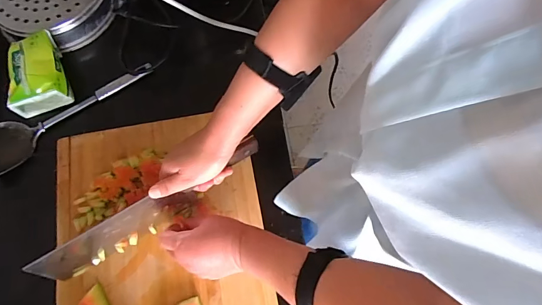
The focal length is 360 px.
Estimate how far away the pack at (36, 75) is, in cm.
58.3
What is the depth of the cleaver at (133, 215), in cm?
47.3
